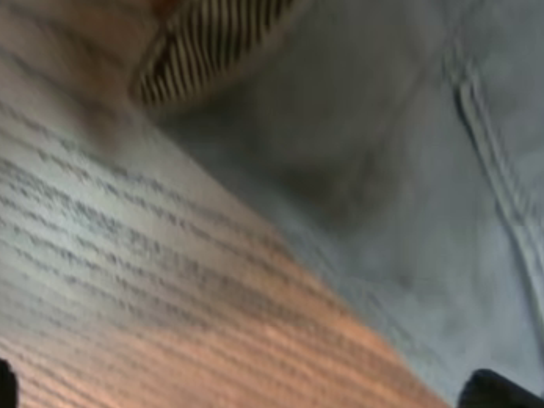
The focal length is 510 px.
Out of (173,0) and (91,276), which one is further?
(91,276)

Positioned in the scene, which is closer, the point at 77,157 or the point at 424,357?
the point at 77,157

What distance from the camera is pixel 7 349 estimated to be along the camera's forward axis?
0.15 metres

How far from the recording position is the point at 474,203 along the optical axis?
146 mm

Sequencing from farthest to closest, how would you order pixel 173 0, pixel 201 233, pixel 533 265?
1. pixel 533 265
2. pixel 201 233
3. pixel 173 0

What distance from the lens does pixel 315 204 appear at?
139 millimetres

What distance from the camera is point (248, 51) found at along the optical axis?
0.12 meters

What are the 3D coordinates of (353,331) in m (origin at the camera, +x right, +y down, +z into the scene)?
(0.026, 0.041, 0.164)

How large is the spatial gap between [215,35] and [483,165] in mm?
80

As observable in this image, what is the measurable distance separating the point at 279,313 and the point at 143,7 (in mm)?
94

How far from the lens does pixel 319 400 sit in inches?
6.97

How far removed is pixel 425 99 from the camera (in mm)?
129

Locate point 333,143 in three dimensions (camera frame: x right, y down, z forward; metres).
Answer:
(0.015, -0.015, 0.131)

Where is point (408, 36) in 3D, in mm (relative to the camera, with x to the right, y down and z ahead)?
(32, -39, 121)

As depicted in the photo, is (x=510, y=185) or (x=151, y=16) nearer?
(x=151, y=16)

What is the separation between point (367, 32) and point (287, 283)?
0.239ft

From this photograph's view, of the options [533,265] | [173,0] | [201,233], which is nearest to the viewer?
[173,0]

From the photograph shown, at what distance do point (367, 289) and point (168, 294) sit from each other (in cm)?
6.0

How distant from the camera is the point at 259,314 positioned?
0.16 metres

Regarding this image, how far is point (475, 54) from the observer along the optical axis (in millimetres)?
126

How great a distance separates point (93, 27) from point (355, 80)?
6.2 cm

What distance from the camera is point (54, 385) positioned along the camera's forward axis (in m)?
0.16
